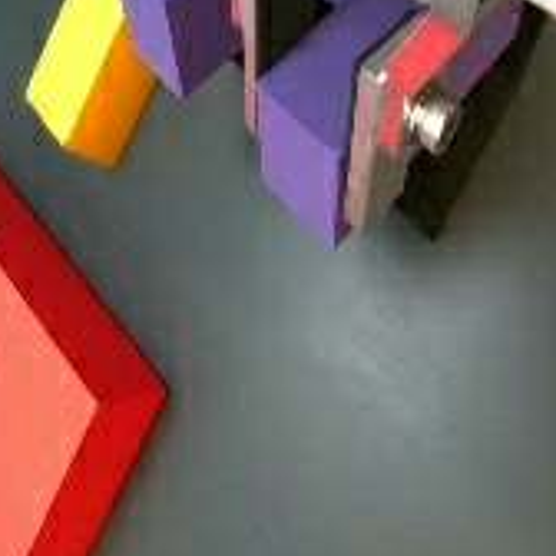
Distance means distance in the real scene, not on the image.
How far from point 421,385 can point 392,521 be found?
1.77 inches

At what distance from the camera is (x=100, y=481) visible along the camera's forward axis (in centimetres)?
25.0

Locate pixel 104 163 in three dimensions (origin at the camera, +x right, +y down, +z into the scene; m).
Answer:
(-0.093, -0.046, 0.278)

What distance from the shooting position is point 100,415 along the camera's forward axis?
221 mm

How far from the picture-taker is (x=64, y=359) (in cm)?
22.4

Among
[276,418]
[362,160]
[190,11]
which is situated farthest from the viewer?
[276,418]

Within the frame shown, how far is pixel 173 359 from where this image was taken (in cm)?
26.6

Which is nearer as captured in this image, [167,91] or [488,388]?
[488,388]

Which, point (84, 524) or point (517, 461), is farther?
point (84, 524)

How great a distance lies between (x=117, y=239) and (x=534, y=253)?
206mm

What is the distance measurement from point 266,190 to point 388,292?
0.229 ft

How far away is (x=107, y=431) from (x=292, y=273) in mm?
99

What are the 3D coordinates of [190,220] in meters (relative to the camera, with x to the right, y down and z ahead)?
(-0.045, -0.022, 0.266)

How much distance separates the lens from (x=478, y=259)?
0.695 ft

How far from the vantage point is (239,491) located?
0.248 metres

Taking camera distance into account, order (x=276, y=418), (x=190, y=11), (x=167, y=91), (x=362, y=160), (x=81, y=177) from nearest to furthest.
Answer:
(x=362, y=160) → (x=190, y=11) → (x=276, y=418) → (x=167, y=91) → (x=81, y=177)

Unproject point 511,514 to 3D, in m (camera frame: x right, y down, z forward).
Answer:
(0.092, 0.070, 0.203)

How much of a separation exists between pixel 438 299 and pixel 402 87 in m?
0.117

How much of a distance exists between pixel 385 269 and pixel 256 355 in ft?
0.224

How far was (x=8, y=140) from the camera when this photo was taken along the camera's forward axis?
0.320 meters

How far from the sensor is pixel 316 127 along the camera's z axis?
14.3 centimetres

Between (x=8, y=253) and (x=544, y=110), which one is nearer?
(x=544, y=110)

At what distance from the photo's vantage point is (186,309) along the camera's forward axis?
26.4 cm
